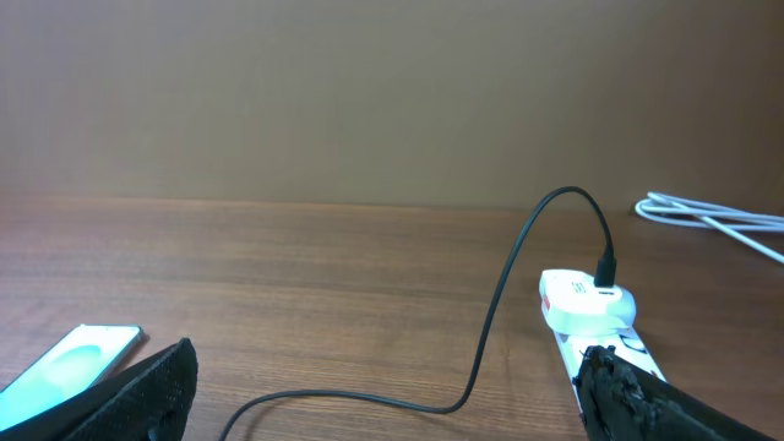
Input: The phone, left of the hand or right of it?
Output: Left, judging by the image.
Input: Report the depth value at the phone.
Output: The depth is 33.5 centimetres.
